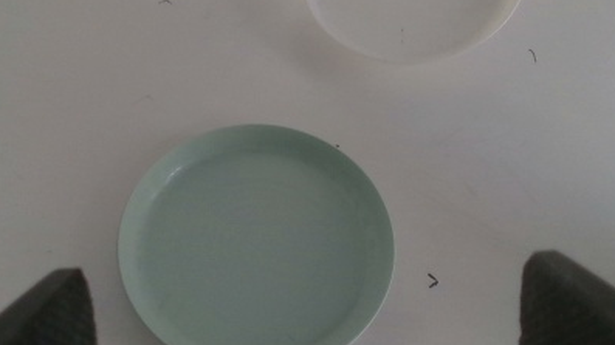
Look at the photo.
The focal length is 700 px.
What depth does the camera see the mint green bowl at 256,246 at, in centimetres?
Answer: 51.9 cm
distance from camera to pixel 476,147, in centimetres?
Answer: 59.6 cm
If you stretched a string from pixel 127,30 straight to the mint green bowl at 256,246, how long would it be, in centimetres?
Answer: 25.3 cm
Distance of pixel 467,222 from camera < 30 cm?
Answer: no
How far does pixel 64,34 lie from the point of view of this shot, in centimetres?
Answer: 62.1 cm
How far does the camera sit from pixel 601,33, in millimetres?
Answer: 700 mm
